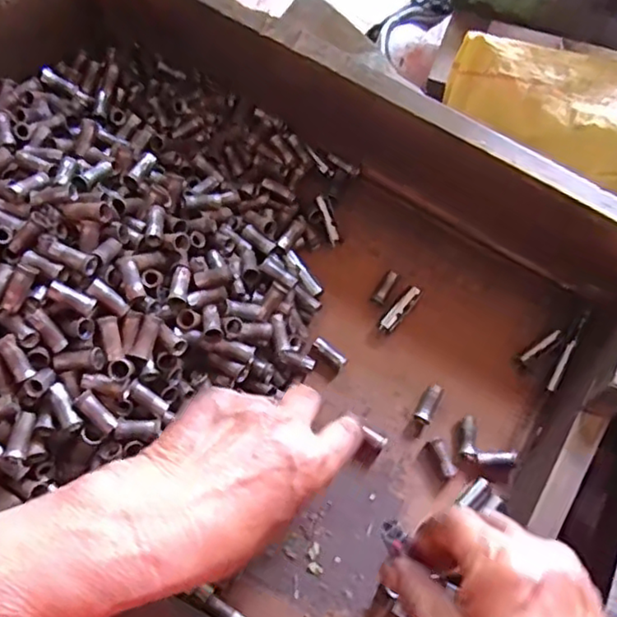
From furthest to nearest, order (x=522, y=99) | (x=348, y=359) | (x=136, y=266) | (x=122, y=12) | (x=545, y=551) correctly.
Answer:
(x=522, y=99) → (x=122, y=12) → (x=348, y=359) → (x=136, y=266) → (x=545, y=551)

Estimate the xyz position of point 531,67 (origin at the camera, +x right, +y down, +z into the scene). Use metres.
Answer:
(0.187, -0.202, 0.543)

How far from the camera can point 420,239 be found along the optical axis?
0.452m

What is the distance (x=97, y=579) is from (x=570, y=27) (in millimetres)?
563

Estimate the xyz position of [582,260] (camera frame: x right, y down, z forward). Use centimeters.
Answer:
(18.4, -3.2, 43.5)

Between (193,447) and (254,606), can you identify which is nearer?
(193,447)

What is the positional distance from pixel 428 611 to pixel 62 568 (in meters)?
0.157

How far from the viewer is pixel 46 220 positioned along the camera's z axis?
14.22 inches

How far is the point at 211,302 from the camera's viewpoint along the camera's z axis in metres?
0.385

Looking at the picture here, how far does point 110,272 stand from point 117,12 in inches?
9.22

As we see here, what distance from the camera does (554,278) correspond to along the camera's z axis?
44.1cm

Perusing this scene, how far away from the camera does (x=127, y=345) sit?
0.358m

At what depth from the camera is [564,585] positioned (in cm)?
26.4

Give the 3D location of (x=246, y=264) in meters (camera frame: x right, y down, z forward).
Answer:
(-0.039, -0.028, 0.407)

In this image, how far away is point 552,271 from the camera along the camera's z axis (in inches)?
17.39

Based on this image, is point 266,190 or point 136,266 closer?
point 136,266

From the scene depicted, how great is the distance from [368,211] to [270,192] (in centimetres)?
7.0

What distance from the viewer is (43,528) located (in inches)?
10.45

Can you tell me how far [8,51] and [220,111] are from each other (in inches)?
5.61

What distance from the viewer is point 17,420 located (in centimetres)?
33.4

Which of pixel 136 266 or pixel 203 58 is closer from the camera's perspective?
pixel 136 266

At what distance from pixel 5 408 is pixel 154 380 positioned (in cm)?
7.7

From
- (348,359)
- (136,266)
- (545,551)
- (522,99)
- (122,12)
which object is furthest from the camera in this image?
(522,99)
